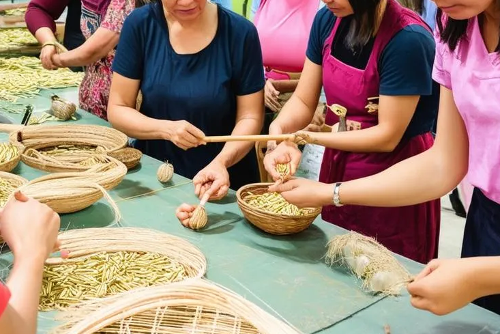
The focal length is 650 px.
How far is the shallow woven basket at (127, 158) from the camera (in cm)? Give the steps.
Endpoints: (114, 150), (136, 169)
Real size ≈ 10.4 cm
Apparent size = √((136 − 114)² + (169 − 150)²) = 29 px
Distance from the camera = focal length × real size / apparent size = 650 × 10.4 / 29 = 233.1 cm
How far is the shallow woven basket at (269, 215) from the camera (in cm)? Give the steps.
Endpoints: (236, 192), (307, 228)
Real size ≈ 22.5 cm
Apparent size = √((307 − 236)² + (228 − 192)²) = 80 px
Distance from the camera = focal length × real size / apparent size = 650 × 22.5 / 80 = 182.8 cm
